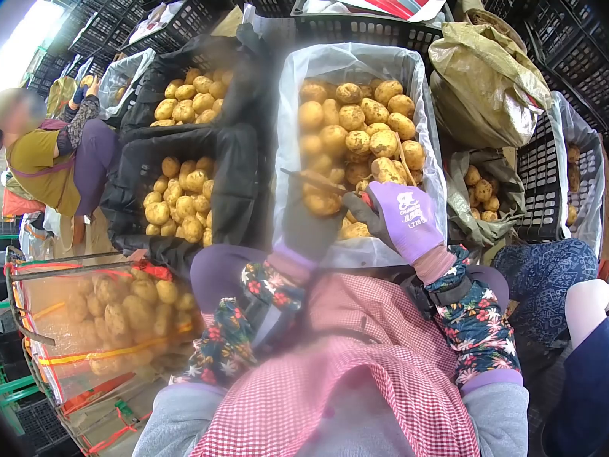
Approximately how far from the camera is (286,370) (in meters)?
0.196

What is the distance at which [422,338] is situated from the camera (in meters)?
0.320

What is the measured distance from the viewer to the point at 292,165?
1.560ft

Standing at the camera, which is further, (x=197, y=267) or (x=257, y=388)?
(x=197, y=267)

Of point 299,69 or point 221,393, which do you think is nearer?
point 221,393

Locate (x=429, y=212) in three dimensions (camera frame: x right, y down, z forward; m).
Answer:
(0.163, -0.022, 0.276)

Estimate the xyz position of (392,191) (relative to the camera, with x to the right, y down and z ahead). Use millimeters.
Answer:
(112, -47, 282)

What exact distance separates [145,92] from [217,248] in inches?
28.99

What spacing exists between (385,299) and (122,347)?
23.41 inches

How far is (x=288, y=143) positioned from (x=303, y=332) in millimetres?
373

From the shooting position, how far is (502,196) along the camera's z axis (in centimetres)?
52.6

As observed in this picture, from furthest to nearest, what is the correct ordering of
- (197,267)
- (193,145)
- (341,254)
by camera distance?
(193,145) > (341,254) > (197,267)

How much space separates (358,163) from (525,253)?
0.527 m

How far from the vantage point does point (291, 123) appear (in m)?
0.485

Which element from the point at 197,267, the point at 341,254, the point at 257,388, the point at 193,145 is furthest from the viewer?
the point at 193,145

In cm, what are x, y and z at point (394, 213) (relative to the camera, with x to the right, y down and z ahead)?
(11.2, -1.9, 27.5)

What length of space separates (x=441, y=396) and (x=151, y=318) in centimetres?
59.1

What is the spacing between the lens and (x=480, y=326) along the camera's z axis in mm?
213

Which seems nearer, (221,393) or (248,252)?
(221,393)

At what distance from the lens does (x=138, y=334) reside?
41.9 centimetres

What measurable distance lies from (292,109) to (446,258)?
43.6cm

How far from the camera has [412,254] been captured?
27.0 cm

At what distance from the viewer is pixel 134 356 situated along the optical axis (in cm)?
41.9
